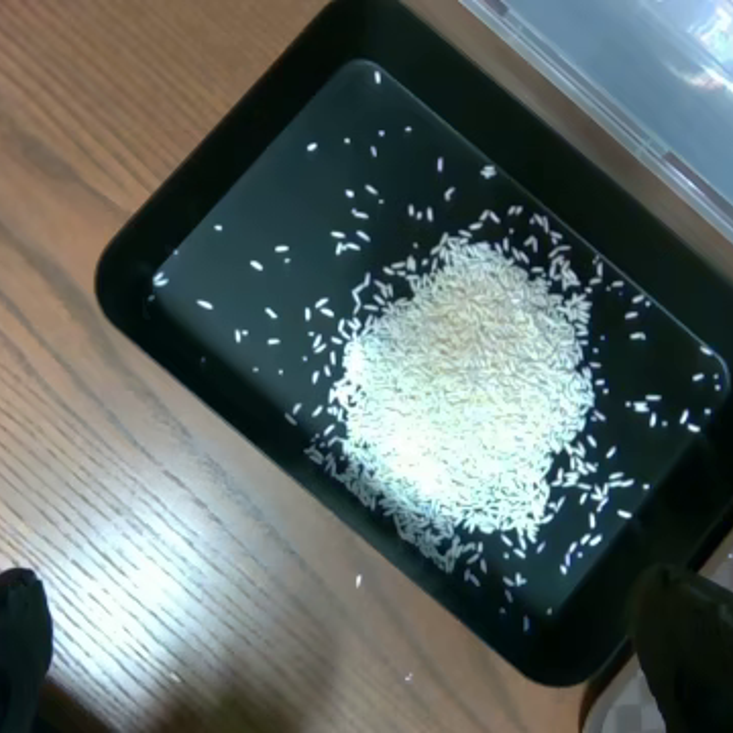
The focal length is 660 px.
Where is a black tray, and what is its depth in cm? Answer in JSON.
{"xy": [369, 80], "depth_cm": 32.4}
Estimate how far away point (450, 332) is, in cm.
31.5
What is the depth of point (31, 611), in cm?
9.1
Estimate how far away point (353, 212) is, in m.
0.318
